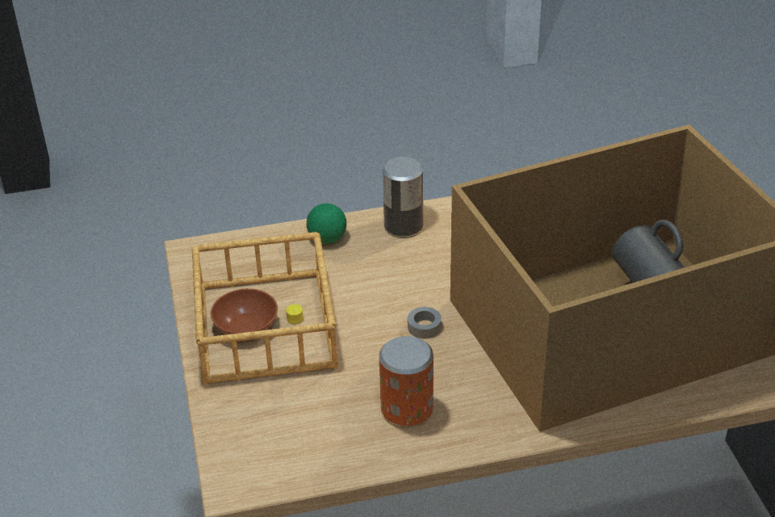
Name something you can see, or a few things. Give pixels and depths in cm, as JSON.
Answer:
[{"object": "cylinder", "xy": [294, 313], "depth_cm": 185.5}, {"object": "bowl", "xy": [244, 311], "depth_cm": 188.4}]

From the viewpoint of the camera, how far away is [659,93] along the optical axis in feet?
12.738

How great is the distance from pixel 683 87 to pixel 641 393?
7.800 ft

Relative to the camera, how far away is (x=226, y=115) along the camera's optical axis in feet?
12.572

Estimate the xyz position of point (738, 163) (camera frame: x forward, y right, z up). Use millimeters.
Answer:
(3575, 1028, 278)

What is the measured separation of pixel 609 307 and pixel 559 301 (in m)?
0.306

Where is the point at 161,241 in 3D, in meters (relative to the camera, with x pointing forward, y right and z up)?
(3.344, -0.621, 0.045)

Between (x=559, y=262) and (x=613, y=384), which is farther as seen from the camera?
(x=559, y=262)

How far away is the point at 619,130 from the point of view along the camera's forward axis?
3723mm

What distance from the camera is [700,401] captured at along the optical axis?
1.724 metres

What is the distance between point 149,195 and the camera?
3511mm

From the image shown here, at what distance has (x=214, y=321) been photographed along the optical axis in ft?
5.996

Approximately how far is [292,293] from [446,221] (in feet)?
1.004

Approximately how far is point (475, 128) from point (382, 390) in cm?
216.4

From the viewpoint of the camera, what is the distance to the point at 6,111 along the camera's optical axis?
336.5 centimetres

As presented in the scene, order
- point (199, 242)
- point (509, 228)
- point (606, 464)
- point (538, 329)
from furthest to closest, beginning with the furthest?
point (606, 464) → point (199, 242) → point (509, 228) → point (538, 329)

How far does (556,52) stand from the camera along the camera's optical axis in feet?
13.427

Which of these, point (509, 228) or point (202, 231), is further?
point (202, 231)
